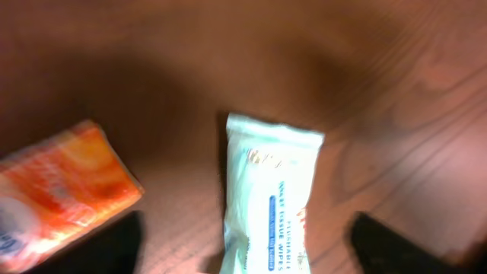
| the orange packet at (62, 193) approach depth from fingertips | 4 cm |
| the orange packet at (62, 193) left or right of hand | left |
